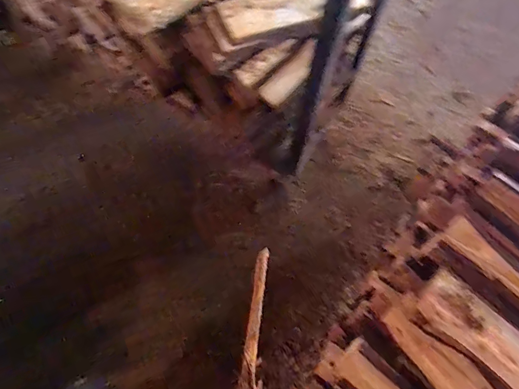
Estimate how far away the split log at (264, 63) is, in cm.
110.2
